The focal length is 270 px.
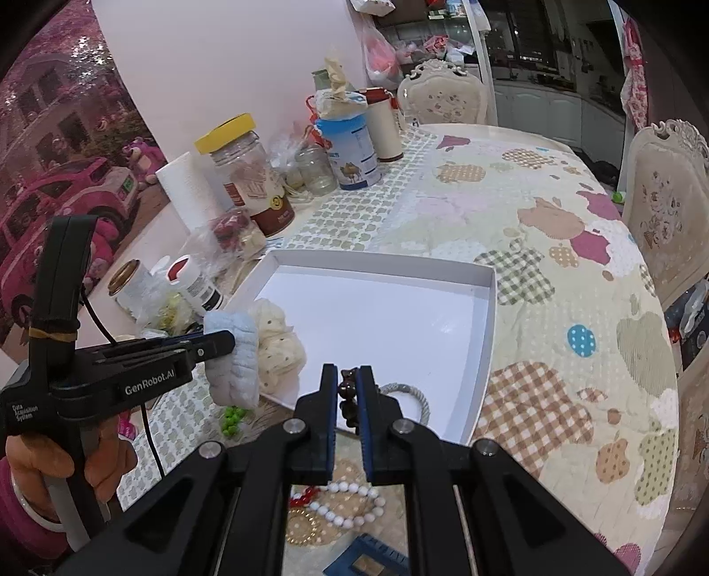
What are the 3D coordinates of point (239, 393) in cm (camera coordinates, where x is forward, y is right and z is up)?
(19.9, -8.2, -7.3)

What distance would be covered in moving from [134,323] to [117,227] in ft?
0.626

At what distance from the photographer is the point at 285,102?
631 mm

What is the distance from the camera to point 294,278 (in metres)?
0.412

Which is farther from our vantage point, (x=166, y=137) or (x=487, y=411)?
(x=166, y=137)

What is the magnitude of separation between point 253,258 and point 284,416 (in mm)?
308

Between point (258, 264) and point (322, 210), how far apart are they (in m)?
0.202

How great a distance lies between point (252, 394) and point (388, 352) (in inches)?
5.78

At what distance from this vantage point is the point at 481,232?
359mm

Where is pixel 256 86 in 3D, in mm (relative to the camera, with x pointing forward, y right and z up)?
(531, -229, 586)

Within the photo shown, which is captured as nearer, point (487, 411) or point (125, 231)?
point (487, 411)

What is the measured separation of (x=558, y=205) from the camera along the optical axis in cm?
34.5

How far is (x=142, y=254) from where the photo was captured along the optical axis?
16.60 inches

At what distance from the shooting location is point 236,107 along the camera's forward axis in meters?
0.507

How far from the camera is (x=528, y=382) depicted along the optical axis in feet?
0.688

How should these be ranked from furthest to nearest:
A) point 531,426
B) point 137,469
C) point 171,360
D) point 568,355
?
point 137,469, point 568,355, point 531,426, point 171,360

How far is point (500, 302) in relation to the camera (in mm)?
277
